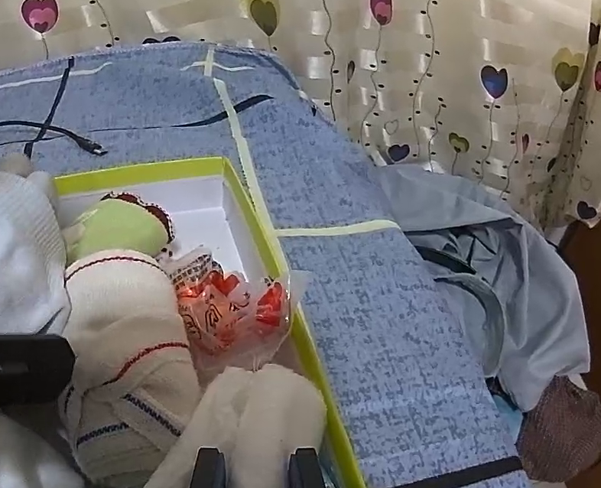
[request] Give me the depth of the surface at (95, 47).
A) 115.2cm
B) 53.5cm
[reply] B
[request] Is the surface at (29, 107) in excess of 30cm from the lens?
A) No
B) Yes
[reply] B
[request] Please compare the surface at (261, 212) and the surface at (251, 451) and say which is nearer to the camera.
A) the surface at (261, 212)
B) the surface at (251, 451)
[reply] B
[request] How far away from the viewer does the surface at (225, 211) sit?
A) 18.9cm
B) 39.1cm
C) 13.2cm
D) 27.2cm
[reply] D
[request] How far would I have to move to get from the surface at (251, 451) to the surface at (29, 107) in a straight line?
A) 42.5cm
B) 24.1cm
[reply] A
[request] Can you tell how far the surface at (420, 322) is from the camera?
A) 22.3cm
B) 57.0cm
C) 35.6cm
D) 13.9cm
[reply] A
